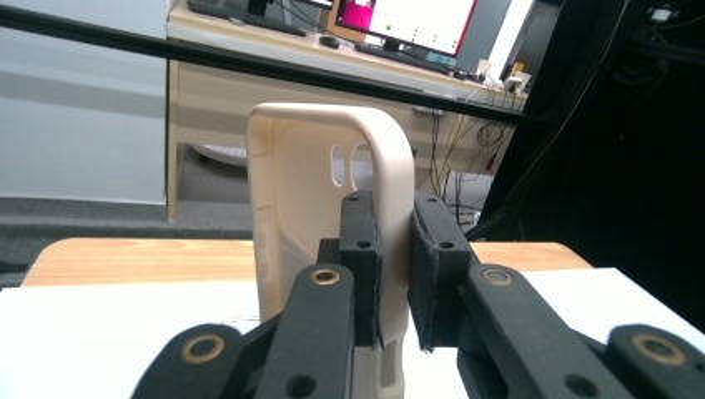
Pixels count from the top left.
1. Need to know the nearer one: the surface at column 662, row 288 or the surface at column 429, row 383. Use a full sentence.
Of the surface at column 662, row 288 and the surface at column 429, row 383, the camera is closer to the surface at column 429, row 383.
2. What's the z-distance of the surface at column 394, row 183 from the camera, in centimetres? Use a full sentence.
The camera is separated from the surface at column 394, row 183 by 9.5 cm.
3. For this image, determine the depth of the surface at column 97, row 19. Give it in centimetres. Use a full sentence.
Seen from the camera, the surface at column 97, row 19 lies at a depth of 102.2 cm.
4. distance from the surface at column 399, row 93 to the surface at column 165, row 143, in centimetres? Use a full sentence.
The vector from the surface at column 399, row 93 to the surface at column 165, row 143 has a length of 83.3 cm.
5. If I'm looking through this camera, how far away is the surface at column 399, row 93, in centimetres? Use a full sentence.
Measured from the camera, the surface at column 399, row 93 is 111.6 cm away.
6. From the surface at column 97, row 19, how far is the surface at column 394, row 183, in centimetres? Reply in plain English.
Straight-line distance, the surface at column 97, row 19 to the surface at column 394, row 183: 129.4 cm.
